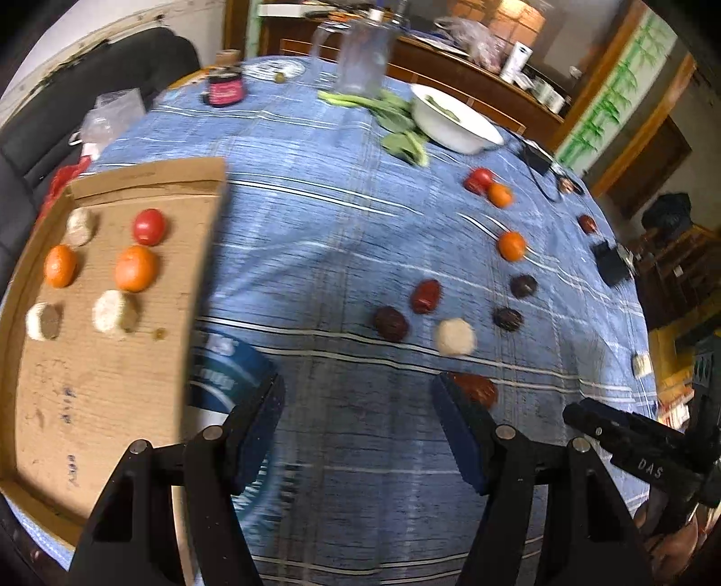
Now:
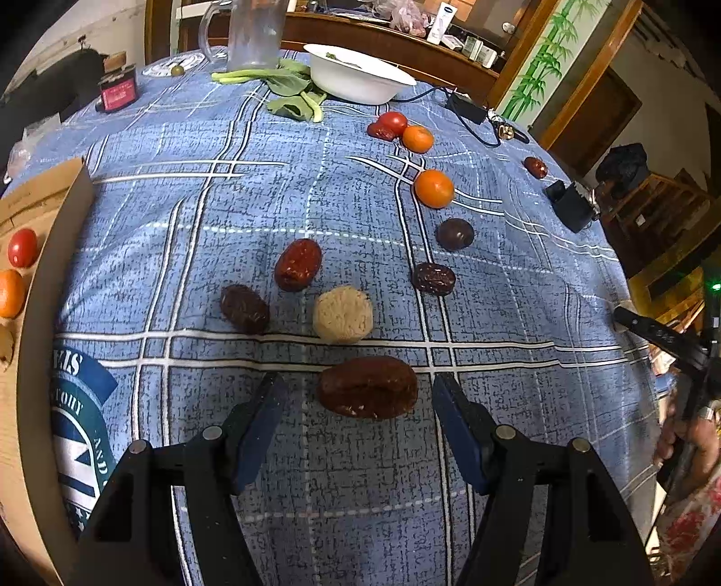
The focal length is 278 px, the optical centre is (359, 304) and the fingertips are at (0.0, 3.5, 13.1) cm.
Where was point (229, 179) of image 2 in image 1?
[365, 212]
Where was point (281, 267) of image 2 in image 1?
[415, 296]
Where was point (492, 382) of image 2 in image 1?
[535, 397]
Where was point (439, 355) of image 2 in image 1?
[506, 373]
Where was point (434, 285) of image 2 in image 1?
[508, 324]
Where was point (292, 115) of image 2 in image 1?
[407, 159]
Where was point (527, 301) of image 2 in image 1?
[565, 343]
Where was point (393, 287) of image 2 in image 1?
[482, 321]
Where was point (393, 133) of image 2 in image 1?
[482, 188]
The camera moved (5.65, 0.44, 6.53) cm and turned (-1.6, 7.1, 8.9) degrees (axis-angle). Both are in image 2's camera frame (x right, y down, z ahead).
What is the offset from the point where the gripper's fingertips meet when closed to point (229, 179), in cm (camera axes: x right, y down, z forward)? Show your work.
In image 1: (365, 212)
Lens distortion: too large to triangulate
Depth by eye ≈ 17.3 cm
Right of the camera ≈ -9.5 cm
Down from the camera ≈ -9.2 cm
From the fingertips = (right, down, depth) − fingertips = (-9.5, -9.2, 17.3) − (0.0, 3.5, 13.1) = (-9.5, -12.7, 4.2) cm
Between the fingers? no
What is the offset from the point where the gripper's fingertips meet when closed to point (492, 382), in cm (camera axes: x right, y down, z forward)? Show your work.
In image 1: (535, 397)
Lens distortion: too large to triangulate
Depth by eye ≈ 15.3 cm
Right of the camera ≈ 8.2 cm
Down from the camera ≈ 4.8 cm
From the fingertips = (right, down, depth) − fingertips = (8.2, 4.8, 15.3) − (0.0, 3.5, 13.1) = (8.2, 1.3, 2.2) cm
Between the fingers? no
